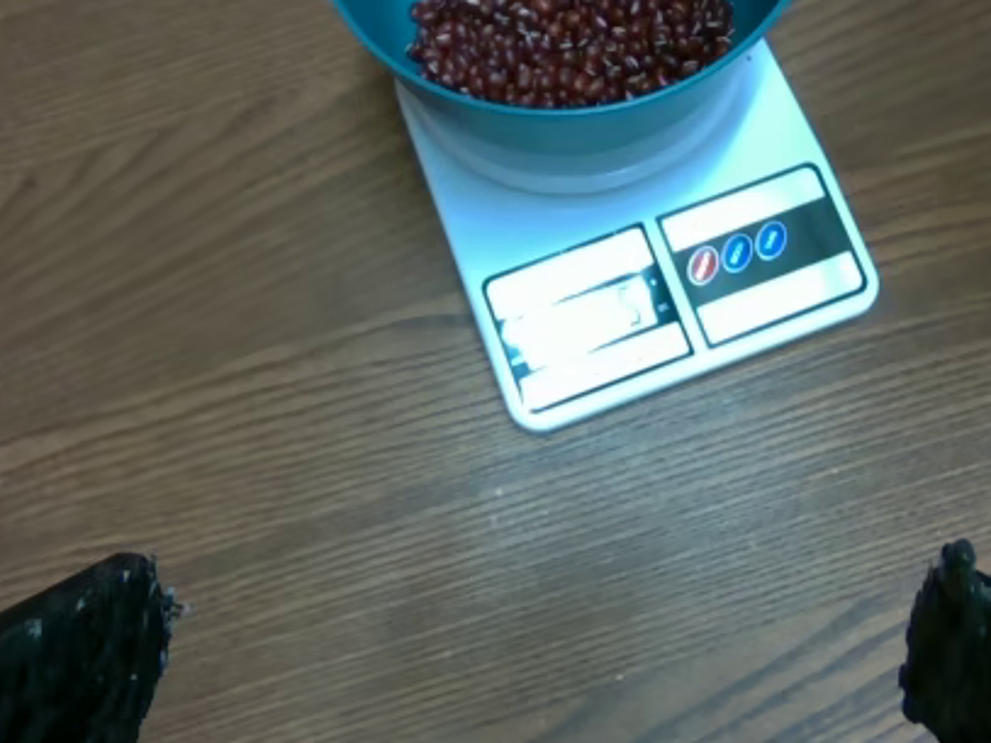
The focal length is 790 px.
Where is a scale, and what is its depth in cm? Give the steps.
Pixel: (658, 259)
Edges: (459, 264), (811, 134)
Size in the image = √((811 − 459)² + (264 − 134)²) = 375 px
Real size ≈ 15.0 cm
Depth = focal length × real size ÷ size in the image = 790 × 15.0 ÷ 375 = 31.6 cm
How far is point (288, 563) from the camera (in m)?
0.30
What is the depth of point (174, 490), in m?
0.31
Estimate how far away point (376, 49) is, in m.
0.24
